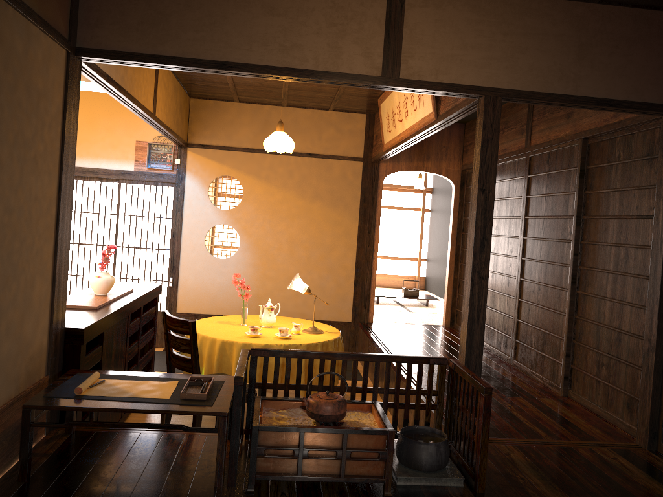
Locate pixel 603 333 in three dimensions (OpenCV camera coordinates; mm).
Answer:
(1926, 720, 4060)

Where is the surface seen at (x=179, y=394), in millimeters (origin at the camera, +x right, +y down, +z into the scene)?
(-729, 781, 2757)

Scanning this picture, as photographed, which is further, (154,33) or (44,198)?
(154,33)

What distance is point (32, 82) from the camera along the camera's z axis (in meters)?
2.59

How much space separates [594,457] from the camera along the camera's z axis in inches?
127

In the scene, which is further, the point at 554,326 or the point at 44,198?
the point at 554,326

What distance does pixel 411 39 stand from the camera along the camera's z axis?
323 centimetres

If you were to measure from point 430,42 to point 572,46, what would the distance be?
838mm

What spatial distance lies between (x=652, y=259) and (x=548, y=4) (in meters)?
1.64

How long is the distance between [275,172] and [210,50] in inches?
154

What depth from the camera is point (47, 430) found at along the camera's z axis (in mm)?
3023

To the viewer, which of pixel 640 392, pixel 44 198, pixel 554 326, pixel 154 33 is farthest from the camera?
pixel 554 326

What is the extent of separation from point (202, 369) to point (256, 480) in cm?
202

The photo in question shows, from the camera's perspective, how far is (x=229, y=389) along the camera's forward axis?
9.53ft

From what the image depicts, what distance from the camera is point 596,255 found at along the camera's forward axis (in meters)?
4.22

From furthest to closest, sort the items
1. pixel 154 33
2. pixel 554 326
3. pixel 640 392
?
pixel 554 326, pixel 640 392, pixel 154 33

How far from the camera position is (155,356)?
6483 mm

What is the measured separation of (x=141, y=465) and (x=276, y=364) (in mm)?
832

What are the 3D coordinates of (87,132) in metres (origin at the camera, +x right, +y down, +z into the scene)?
(-2.89, -1.17, 6.80)

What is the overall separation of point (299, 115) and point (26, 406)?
5.14 meters

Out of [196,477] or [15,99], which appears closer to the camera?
[15,99]

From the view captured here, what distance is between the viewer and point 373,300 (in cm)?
718

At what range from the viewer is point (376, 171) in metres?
7.14
